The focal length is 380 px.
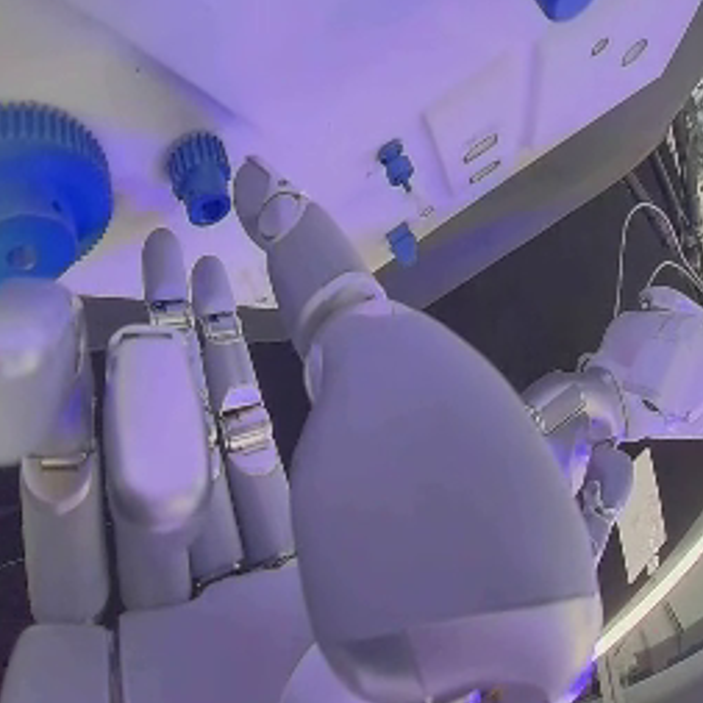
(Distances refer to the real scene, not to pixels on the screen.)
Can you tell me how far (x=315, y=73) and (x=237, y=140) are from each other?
0.124 ft

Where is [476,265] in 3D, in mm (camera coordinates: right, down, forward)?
(220, -119, 633)

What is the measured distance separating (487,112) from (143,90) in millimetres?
177

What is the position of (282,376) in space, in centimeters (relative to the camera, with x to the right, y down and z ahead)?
(-17.2, 5.0, 91.9)

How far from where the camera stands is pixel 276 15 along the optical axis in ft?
0.271

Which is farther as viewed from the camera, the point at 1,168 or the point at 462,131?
the point at 462,131

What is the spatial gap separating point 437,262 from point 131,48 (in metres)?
0.430

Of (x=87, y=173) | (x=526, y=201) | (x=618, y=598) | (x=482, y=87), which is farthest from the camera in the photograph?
(x=618, y=598)

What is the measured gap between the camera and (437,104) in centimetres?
16.4

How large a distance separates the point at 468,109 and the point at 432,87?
39 millimetres

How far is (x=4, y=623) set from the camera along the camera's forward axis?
1.150 ft

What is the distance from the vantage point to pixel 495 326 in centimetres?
74.0

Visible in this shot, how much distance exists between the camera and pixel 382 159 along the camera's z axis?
0.187 metres

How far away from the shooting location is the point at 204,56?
82 mm

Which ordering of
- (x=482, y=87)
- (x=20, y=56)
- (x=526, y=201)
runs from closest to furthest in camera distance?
(x=20, y=56) → (x=482, y=87) → (x=526, y=201)

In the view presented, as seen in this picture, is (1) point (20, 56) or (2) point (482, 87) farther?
(2) point (482, 87)

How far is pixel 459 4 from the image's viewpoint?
0.352 ft

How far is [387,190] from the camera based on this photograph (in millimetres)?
228

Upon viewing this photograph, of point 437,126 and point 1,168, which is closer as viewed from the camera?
point 1,168

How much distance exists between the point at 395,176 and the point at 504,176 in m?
0.163

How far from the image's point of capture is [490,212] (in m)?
0.387

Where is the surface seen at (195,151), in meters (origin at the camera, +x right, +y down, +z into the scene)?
(-0.052, -0.055, 0.112)
